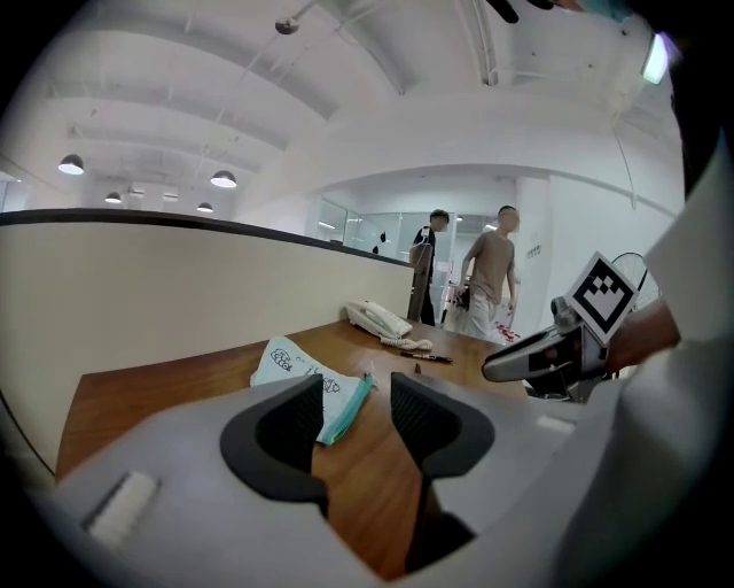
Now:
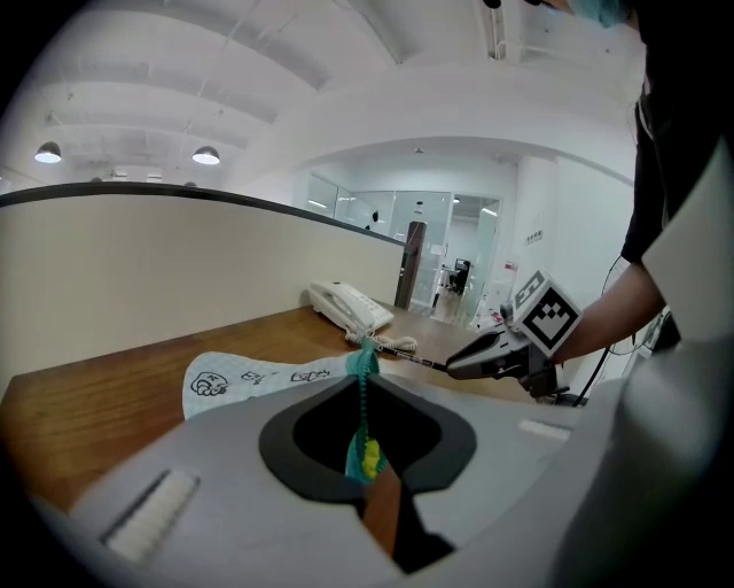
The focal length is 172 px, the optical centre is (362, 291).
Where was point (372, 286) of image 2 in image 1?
[389, 304]
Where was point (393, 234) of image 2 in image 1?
[400, 253]
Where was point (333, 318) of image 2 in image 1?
[368, 328]
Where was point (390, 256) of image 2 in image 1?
[402, 278]
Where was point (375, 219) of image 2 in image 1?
[383, 240]
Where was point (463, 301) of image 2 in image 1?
[471, 316]
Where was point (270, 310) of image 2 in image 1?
[318, 323]
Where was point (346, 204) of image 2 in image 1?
[355, 226]
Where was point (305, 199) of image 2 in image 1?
[316, 221]
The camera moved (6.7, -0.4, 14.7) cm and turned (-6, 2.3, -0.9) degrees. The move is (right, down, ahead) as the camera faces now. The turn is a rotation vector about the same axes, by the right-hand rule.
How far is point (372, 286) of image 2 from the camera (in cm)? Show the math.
Match in image 1: (389, 304)
Lens distortion: small
Corrected for the turn = (389, 304) rotated by (6, -2.3, 0.9) degrees = (382, 286)
Shift in x = 382 - 372 = 10 px
Pixels from centre = 382 - 362 = 20 px
Depth = (focal length · move right - pixels from centre · move ahead) / shift = (172 · 6.7 - 20 · 14.7) / 10 = (1152.4 - 294) / 10 = 858.4 / 10 = 85.8 cm
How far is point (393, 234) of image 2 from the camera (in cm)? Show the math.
Match in image 1: (400, 253)
Lens distortion: small
Corrected for the turn = (400, 253) rotated by (6, -2.3, 0.9) degrees = (395, 235)
Shift in x = 395 - 393 = 2 px, too small to triangulate
Depth by eye ≈ 362.0 cm
